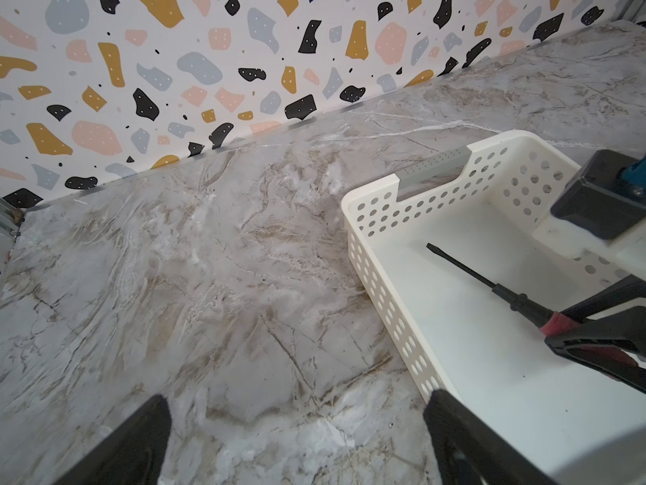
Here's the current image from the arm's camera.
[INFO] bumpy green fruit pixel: No bumpy green fruit visible
[INFO] the spot at pixel (39, 429) depth from viewpoint: 23.1 centimeters
[INFO] screwdriver (x, y): (519, 303)
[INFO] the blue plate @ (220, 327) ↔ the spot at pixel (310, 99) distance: No blue plate visible
